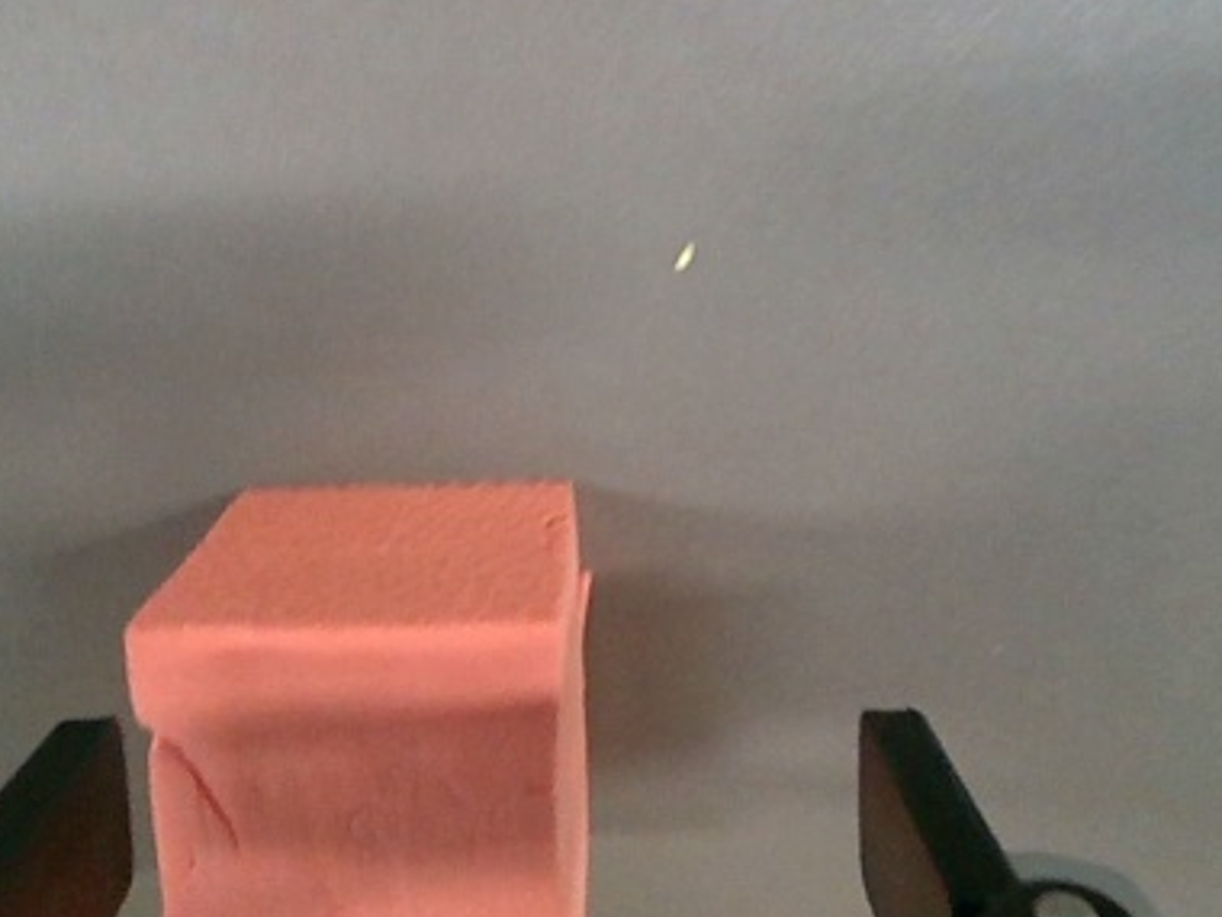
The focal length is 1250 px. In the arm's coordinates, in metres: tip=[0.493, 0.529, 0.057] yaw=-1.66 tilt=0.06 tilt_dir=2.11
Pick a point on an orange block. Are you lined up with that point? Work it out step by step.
Orange block: pixel (371, 789)
Going straight down, the gripper lands at: (495, 731)
Error right in the picture ~ -0.015 m
Error up in the picture ~ -0.003 m
Picture right, in the arm's axes = (cos(yaw), sin(yaw)) = (cos(-1.66), sin(-1.66)) = (-0.089, -0.996)
Picture up, in the arm's axes = (-sin(yaw), cos(yaw)) = (0.996, -0.089)
Move = error right * picture right + error up * picture up = -0.015 * (-0.089, -0.996) + (-0.003) * (0.996, -0.089) = (-0.002, 0.015) m
New position = tip + move = (0.493, 0.529) + (-0.002, 0.015) = (0.491, 0.544) m
Length of the move = sqrt((-0.002)**2 + 0.015**2) = 0.015 m
Lined up (within 0.02 m)? 0.015 < 0.02, so yes
